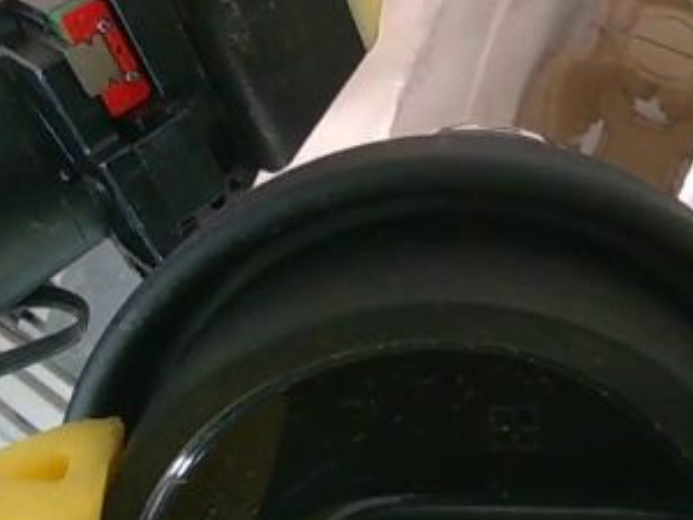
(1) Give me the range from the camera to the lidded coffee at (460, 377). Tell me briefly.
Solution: I'd estimate 8.4cm.
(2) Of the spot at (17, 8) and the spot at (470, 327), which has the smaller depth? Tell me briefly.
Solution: The spot at (470, 327), by the look of it.
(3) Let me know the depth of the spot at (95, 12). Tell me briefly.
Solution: Estimated at 16.5cm.
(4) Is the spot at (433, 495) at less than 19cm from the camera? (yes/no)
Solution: yes
